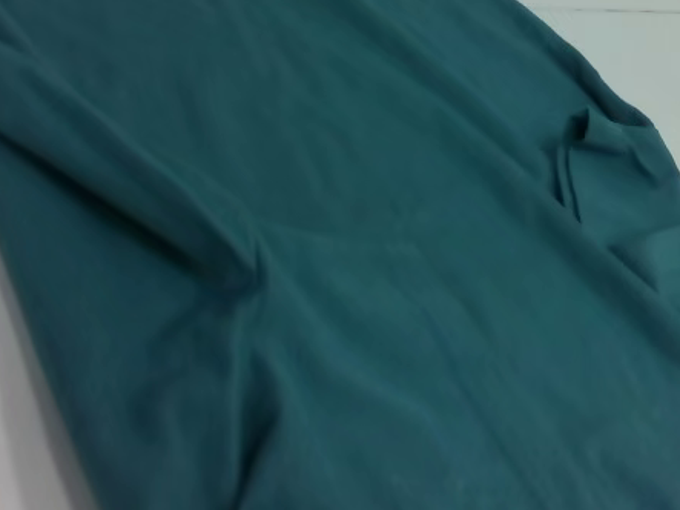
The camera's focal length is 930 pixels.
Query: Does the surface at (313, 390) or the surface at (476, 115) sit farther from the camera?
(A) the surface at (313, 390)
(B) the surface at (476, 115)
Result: (B)
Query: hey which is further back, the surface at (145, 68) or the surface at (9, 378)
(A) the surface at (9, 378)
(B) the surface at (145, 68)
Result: (B)
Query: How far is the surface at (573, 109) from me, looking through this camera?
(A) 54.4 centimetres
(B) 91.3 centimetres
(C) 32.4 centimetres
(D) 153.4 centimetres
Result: (A)
